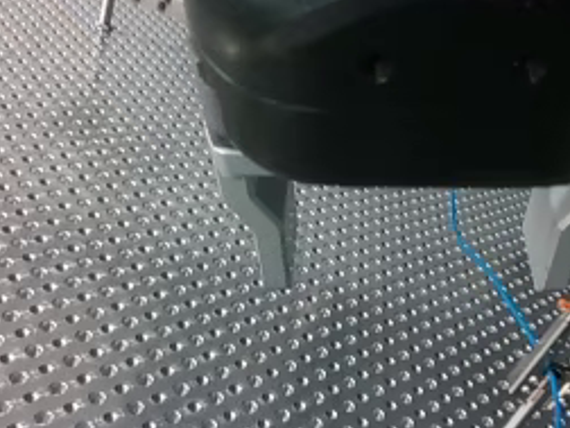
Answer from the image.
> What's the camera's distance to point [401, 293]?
approx. 53 centimetres
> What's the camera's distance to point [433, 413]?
approx. 44 centimetres
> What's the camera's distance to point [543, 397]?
approx. 32 centimetres
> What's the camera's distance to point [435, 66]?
approx. 9 centimetres
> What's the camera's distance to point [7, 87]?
approx. 59 centimetres
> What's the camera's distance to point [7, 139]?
approx. 54 centimetres
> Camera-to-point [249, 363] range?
approx. 43 centimetres
